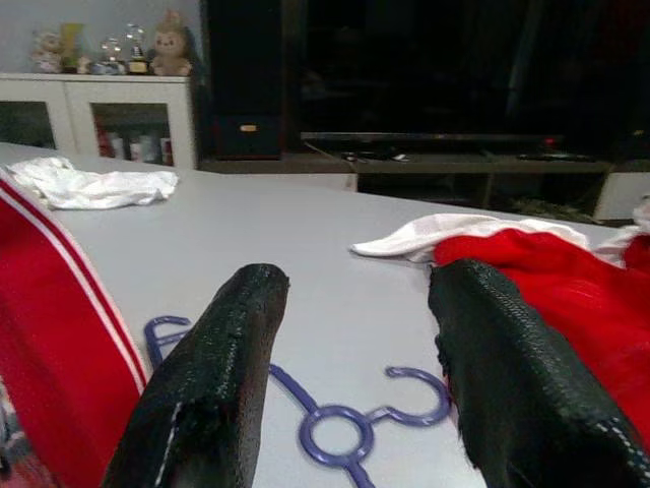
1. Along the camera's depth axis, how much farther is pixel (61,463) than pixel (461,405) in cm?
Around 7.8 cm, I think.
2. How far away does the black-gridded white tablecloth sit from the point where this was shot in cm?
I can't see the black-gridded white tablecloth here.
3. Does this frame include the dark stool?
Nope.
